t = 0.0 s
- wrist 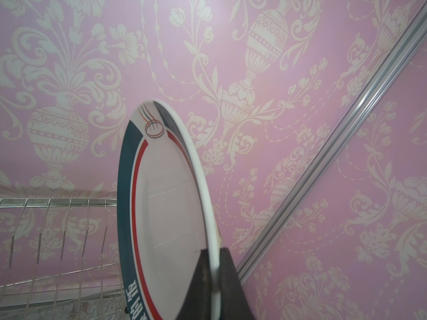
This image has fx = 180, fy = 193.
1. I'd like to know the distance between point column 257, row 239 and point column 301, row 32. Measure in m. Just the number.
0.588
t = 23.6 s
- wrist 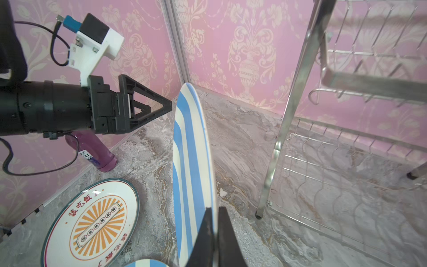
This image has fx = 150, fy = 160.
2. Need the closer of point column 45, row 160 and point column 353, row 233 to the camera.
point column 353, row 233
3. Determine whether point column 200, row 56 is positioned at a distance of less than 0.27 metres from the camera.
No.
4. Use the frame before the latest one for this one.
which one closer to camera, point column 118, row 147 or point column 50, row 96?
point column 50, row 96
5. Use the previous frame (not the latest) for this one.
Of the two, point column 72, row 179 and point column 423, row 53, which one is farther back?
point column 423, row 53
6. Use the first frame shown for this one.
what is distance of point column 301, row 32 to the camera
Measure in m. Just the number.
0.341
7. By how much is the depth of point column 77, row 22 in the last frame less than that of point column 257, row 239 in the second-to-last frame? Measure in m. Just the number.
0.459
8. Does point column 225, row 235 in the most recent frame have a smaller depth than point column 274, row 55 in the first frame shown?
Yes.
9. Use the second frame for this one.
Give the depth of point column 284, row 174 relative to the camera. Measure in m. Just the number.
0.399
